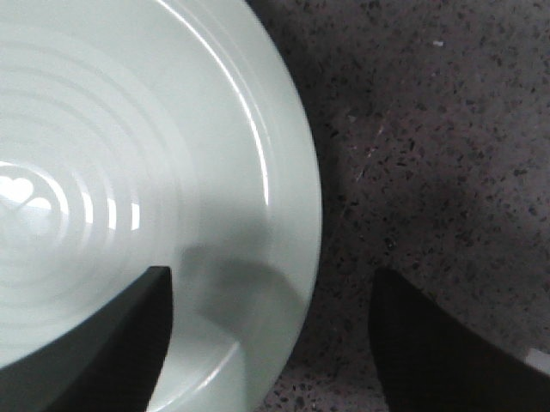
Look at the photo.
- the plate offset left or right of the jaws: 3.7 cm to the left.
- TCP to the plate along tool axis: 3.3 cm.
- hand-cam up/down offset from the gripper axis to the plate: 3.5 cm up.
